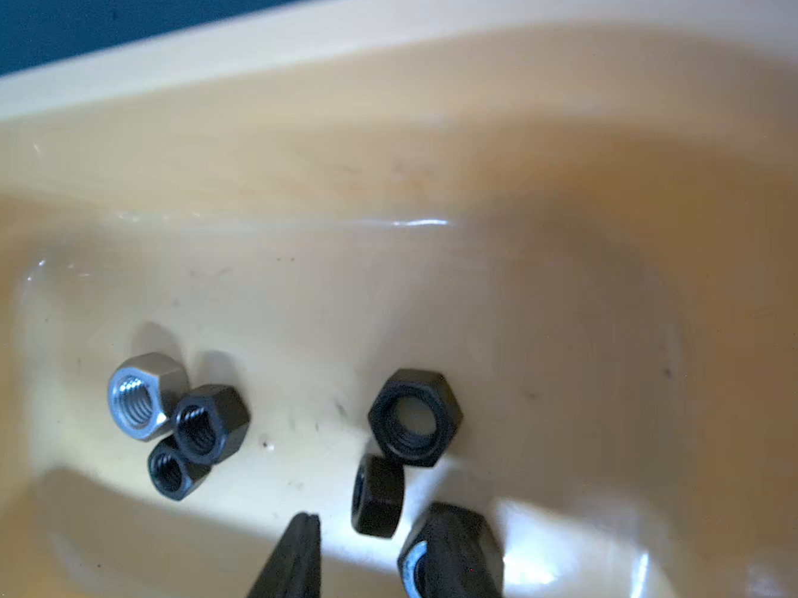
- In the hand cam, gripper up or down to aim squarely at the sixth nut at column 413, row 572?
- Down.
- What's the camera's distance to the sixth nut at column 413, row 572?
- 9.9 centimetres.
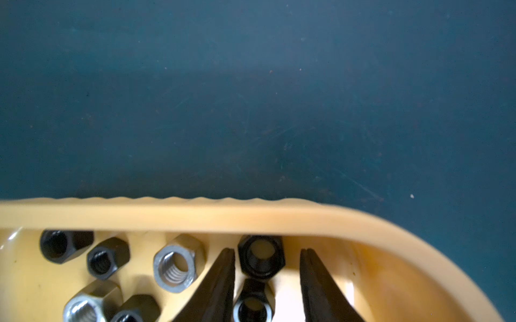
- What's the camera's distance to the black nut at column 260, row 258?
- 10.0 centimetres.
